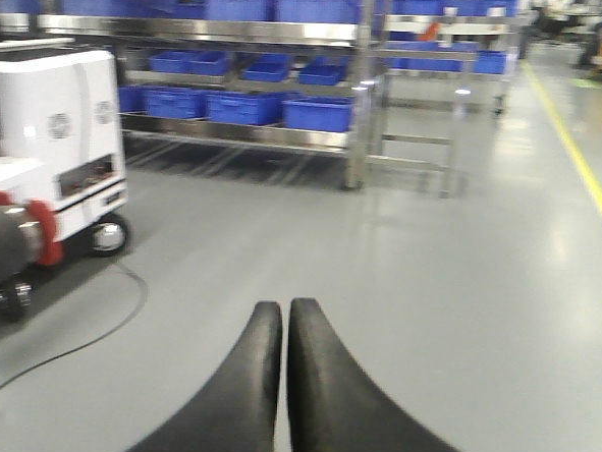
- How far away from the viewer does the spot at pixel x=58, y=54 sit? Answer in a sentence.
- The camera is 5.9 ft from the spot at pixel x=58, y=54.
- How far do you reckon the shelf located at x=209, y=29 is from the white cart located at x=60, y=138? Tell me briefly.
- About 4.1 ft.
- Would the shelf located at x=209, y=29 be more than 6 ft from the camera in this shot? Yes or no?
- Yes.
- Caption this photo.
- Gripper's view of a warehouse floor
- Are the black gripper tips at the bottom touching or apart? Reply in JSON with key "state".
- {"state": "nearly touching"}
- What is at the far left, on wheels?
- It is a boxy white machine or cart with some red parts.
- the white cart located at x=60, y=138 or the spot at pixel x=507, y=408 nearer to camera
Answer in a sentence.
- It looks like the spot at pixel x=507, y=408 is nearer.
